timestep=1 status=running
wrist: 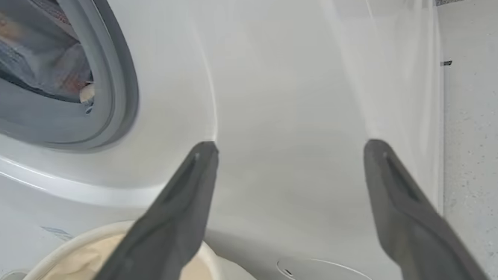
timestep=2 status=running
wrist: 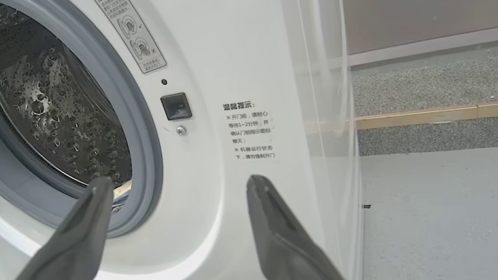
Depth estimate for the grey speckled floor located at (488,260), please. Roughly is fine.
0.66 meters.
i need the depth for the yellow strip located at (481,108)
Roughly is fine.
0.87 meters.
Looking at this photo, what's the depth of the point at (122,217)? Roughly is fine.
0.38 meters.
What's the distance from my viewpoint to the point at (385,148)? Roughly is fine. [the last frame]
0.95 meters.
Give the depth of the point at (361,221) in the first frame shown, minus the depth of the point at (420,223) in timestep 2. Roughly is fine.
-0.47 meters.
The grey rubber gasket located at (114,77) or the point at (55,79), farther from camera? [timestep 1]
The point at (55,79).
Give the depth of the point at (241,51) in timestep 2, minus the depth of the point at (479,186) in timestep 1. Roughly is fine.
-0.27 meters.
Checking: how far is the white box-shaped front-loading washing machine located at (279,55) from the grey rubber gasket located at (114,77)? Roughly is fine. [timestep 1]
0.14 meters.
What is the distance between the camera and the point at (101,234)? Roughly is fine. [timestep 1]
0.46 meters.
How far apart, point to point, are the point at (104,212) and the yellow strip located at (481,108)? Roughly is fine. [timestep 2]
0.98 meters.
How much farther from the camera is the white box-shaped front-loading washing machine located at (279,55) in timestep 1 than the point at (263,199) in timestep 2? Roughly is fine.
0.08 meters.
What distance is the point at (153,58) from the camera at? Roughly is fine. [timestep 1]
0.24 meters.
